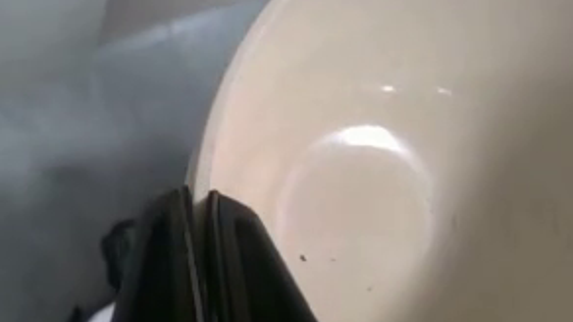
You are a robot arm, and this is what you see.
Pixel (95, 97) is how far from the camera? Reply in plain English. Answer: By my estimate, pixel (95, 97) is 72.3 centimetres from the camera.
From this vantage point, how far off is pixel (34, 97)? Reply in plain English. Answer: Pixel (34, 97) appears at a camera distance of 69.4 centimetres.
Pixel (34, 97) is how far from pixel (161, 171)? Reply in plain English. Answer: Between pixel (161, 171) and pixel (34, 97), the distance is 16.8 centimetres.
